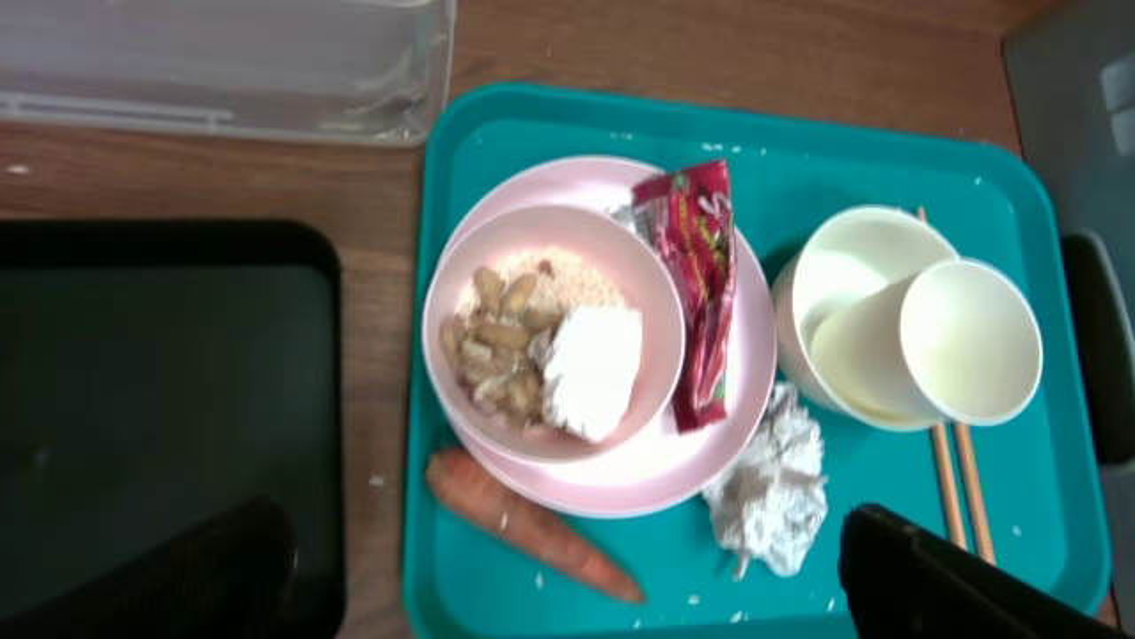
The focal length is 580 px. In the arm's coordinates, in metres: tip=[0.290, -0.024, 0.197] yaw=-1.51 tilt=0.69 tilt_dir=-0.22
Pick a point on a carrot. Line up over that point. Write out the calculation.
Carrot: at (470, 494)
Spot straight below the gripper: (481, 470)
Gap right in the picture ~ -0.005 m
Gap up in the picture ~ -0.011 m
Picture right, in the arm's axes = (cos(yaw), sin(yaw)) = (cos(-1.51), sin(-1.51)) = (0.061, -0.998)
Picture up, in the arm's axes = (-sin(yaw), cos(yaw)) = (0.998, 0.061)
Move = gap right * picture right + gap up * picture up = -0.005 * (0.061, -0.998) + (-0.011) * (0.998, 0.061) = (-0.011, 0.004) m
New position = tip + move = (0.290, -0.024) + (-0.011, 0.004) = (0.279, -0.020) m
Distance to move = sqrt((-0.011)**2 + 0.004**2) = 0.012 m
Lined up to begin with (within 0.02 m)? 0.012 < 0.02, so yes
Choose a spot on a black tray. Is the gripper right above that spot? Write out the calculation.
Black tray: at (171, 316)
Spot straight below the gripper: (481, 470)
Gap right in the picture ~ -0.145 m
Gap up in the picture ~ 0.068 m
Picture right, in the arm's axes = (cos(yaw), sin(yaw)) = (cos(-1.51), sin(-1.51)) = (0.061, -0.998)
Picture up, in the arm's axes = (-sin(yaw), cos(yaw)) = (0.998, 0.061)
Move = gap right * picture right + gap up * picture up = -0.145 * (0.061, -0.998) + 0.068 * (0.998, 0.061) = (0.059, 0.149) m
New position = tip + move = (0.290, -0.024) + (0.059, 0.149) = (0.349, 0.125) m
Distance to move = sqrt(0.059**2 + 0.149**2) = 0.160 m
Lined up (within 0.02 m)? 0.160 >= 0.02, so no
